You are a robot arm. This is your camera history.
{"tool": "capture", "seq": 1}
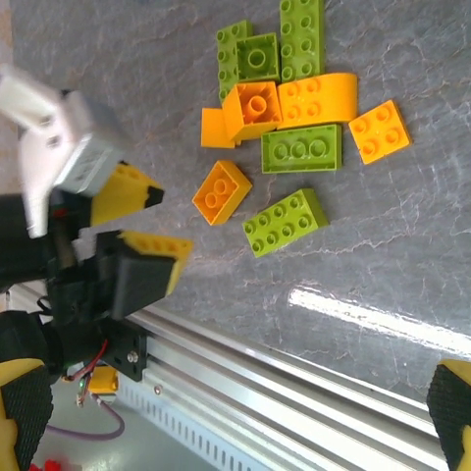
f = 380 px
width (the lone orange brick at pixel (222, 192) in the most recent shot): 3.7 cm
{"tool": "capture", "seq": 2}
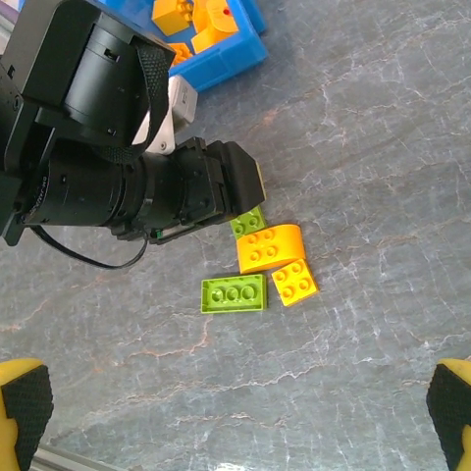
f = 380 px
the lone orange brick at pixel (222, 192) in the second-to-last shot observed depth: 33.0 cm
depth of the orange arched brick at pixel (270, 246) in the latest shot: 34.0 cm
